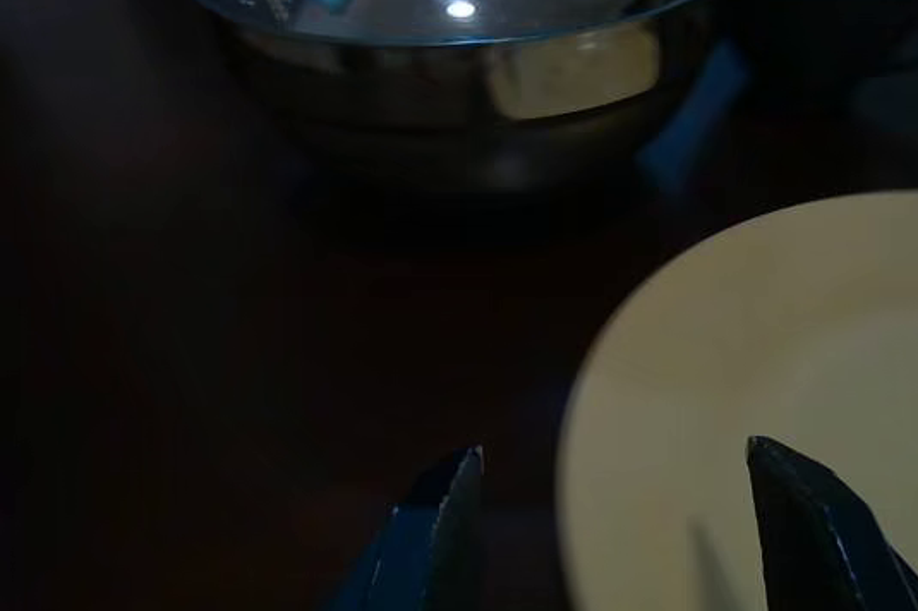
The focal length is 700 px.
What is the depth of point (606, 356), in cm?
16.3
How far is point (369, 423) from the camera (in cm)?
18.5
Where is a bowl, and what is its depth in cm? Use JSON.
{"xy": [448, 79], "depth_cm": 18.4}
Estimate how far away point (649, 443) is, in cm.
15.3
